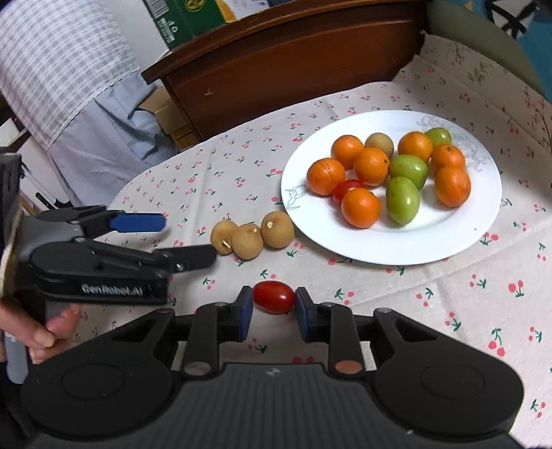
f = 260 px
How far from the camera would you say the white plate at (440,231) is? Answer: around 15.4 cm
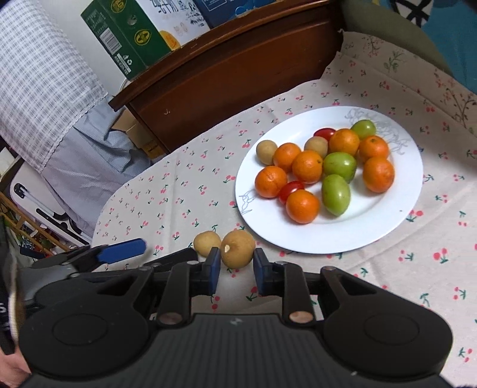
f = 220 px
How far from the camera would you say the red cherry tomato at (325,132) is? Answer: around 22.7 cm
